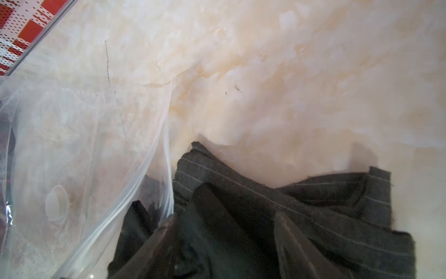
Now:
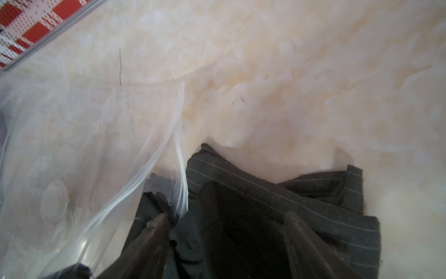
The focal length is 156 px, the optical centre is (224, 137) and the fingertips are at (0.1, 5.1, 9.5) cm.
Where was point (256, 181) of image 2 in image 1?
[253, 186]
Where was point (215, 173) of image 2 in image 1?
[206, 177]
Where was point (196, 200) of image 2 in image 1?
[188, 206]
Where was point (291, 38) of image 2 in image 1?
[294, 5]
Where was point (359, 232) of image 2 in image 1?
[386, 256]
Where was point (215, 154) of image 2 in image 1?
[207, 154]
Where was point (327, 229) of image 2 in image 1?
[341, 250]
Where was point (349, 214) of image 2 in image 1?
[371, 232]
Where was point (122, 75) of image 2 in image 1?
[109, 69]
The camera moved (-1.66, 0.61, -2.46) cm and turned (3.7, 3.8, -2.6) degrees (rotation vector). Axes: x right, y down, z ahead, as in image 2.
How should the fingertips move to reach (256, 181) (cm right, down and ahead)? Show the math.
In image 1: (253, 186)
Lens distortion: small
Corrected for the turn = (253, 186) rotated by (-3.7, -3.8, 2.6) degrees = (240, 198)
Parallax in y = 198 - 181 = 17 px
Pixels from centre = 198 - 137 = 61 px
Depth = (focal length × move down - pixels from centre × move ahead) / parallax = (156 × 0.61 - 61 × (-2.46)) / 17 = (95.16 - (-150.06)) / 17 = 245.22 / 17 = 14.4 cm
Right of the camera ≈ 3.0 cm
Down from the camera ≈ 3.8 cm
Offset = (right, down, depth) - fingertips = (3.0, 3.8, 14.4) - (0.1, 5.1, 9.5) = (2.9, -1.3, 4.9) cm
Between the fingers? no
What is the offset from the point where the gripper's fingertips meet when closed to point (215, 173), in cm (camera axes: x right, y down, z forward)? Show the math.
In image 1: (206, 177)
Lens distortion: small
Corrected for the turn = (206, 177) rotated by (-3.7, -3.8, 2.6) degrees = (193, 187)
Parallax in x = 193 - 215 = -22 px
Pixels from centre = 193 - 224 = -31 px
Depth = (focal length × move right - pixels from centre × move ahead) / parallax = (156 × (-1.66) - (-31) × (-2.46)) / (-22) = (-258.96 - 76.26) / (-22) = -335.22 / (-22) = 15.2 cm
Right of the camera ≈ -0.9 cm
Down from the camera ≈ 3.3 cm
Offset = (right, down, depth) - fingertips = (-0.9, 3.3, 15.2) - (0.1, 5.1, 9.5) = (-1.0, -1.8, 5.7) cm
Between the fingers? no
